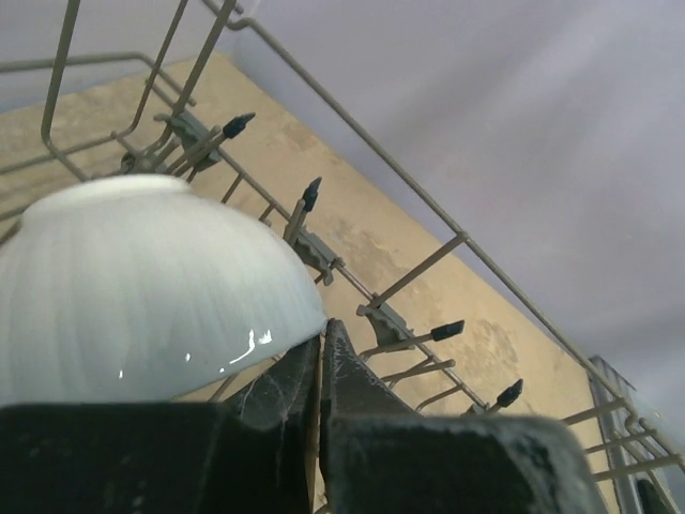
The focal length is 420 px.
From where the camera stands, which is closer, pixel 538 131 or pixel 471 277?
pixel 538 131

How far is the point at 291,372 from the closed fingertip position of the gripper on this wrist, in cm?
5.3

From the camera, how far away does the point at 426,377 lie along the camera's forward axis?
0.404 metres

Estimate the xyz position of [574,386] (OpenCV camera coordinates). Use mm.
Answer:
(324, 180, 591)

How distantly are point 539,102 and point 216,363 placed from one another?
52.9cm

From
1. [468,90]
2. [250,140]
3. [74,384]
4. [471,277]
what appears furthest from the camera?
[471,277]

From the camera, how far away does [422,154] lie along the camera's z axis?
579mm

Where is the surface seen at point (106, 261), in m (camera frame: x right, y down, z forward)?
(-0.063, 0.000, 0.107)

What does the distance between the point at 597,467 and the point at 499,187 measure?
37.2cm

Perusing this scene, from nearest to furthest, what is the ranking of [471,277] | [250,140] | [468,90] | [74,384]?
[74,384], [250,140], [468,90], [471,277]

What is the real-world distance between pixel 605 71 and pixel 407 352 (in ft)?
1.276

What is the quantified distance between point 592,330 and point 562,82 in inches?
15.33

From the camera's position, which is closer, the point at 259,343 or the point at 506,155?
the point at 259,343

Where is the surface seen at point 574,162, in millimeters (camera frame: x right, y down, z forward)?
(291, -126, 530)

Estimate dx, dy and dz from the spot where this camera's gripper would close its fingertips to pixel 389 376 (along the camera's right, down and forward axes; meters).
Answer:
(0.045, 0.078, 0.220)

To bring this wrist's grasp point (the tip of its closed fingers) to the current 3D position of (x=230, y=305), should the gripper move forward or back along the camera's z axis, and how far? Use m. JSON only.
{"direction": "back", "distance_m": 0.041}

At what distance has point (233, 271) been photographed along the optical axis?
113 mm

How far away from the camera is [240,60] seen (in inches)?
22.74

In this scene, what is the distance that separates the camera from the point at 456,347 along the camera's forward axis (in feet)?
1.526

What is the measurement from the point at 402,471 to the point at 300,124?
21.76 inches

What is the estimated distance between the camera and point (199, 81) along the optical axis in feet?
1.513

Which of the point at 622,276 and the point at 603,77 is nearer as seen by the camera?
the point at 603,77

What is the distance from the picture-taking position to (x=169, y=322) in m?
0.102

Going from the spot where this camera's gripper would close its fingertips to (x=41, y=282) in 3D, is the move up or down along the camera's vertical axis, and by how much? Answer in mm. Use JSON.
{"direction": "up", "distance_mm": 19}

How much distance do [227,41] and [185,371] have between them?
1.830ft

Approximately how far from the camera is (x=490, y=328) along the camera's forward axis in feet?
1.767

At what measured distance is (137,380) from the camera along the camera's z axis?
3.79 inches
